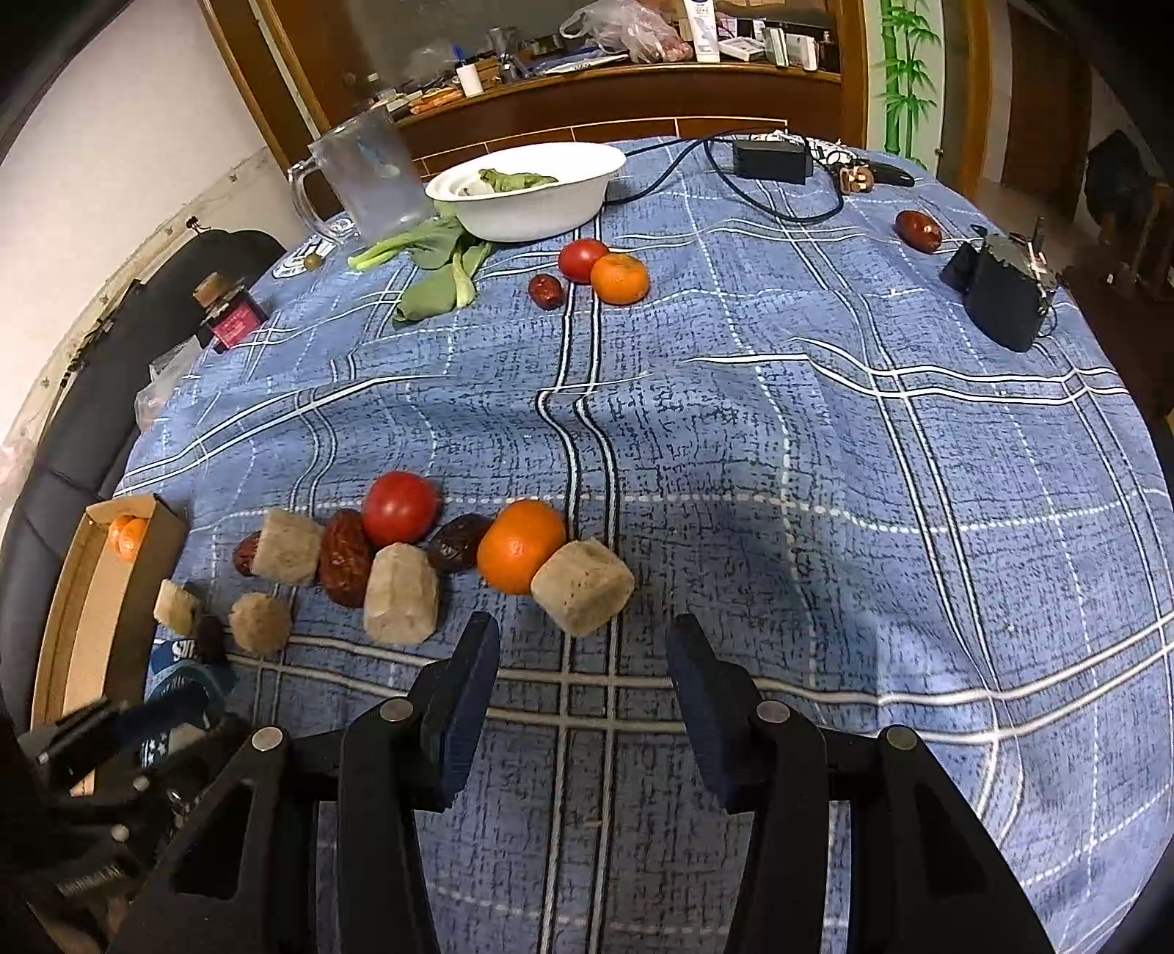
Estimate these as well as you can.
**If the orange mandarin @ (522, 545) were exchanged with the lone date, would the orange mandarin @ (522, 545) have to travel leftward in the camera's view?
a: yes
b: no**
b

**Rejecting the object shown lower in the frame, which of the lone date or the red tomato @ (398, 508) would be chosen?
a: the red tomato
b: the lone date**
b

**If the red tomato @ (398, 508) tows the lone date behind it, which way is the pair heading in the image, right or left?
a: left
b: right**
a

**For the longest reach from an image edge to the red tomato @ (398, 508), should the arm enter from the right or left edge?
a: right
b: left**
a

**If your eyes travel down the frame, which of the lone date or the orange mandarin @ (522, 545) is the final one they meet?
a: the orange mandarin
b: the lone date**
a

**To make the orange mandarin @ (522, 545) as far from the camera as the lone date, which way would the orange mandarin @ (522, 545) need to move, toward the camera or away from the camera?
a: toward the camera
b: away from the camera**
b

